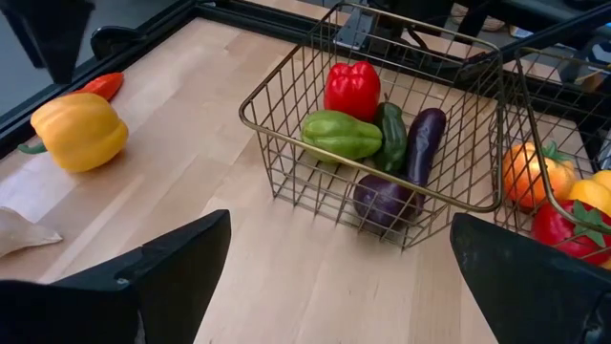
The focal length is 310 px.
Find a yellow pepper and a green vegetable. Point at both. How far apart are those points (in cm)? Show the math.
Yellow pepper: at (77, 123), depth ≈ 30.6 cm
Green vegetable: at (334, 132), depth ≈ 35.1 cm
Gap across the image ≈ 26.1 cm
Depth gap = 35.1 - 30.6 = 4.5 cm
Distance = √(gap across the image² + depth gap²) = √(26.1² + 4.5²) = 26.5 cm
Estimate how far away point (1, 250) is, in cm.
26.3
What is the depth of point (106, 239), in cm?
29.8
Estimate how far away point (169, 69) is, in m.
0.480
